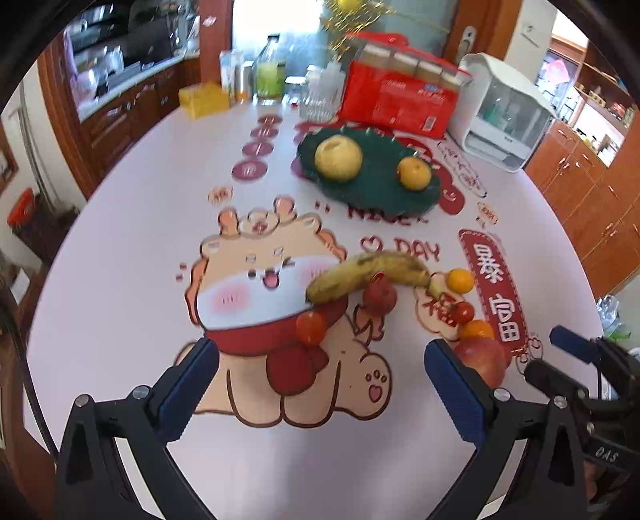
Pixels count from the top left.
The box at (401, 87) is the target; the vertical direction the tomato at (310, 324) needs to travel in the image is up.
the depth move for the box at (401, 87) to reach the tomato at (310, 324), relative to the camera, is closer
